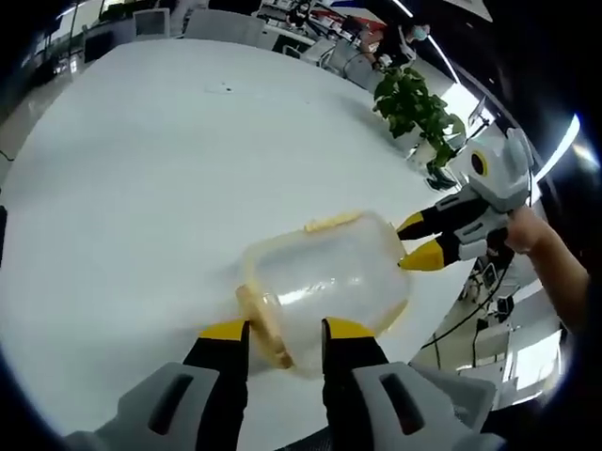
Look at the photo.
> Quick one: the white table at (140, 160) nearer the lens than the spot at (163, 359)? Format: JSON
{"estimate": false}
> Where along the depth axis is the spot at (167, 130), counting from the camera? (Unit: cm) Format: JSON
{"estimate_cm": 22.7}
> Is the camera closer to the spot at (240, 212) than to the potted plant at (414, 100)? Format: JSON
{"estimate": true}
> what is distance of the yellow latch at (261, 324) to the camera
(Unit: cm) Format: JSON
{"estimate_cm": 10.8}
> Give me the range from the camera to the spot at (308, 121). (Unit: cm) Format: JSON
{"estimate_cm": 39.4}
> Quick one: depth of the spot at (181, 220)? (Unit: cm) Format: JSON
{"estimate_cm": 18.7}
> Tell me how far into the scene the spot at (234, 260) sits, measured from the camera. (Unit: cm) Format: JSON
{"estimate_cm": 19.5}
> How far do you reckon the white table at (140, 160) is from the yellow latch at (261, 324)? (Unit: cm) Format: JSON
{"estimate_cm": 24.5}
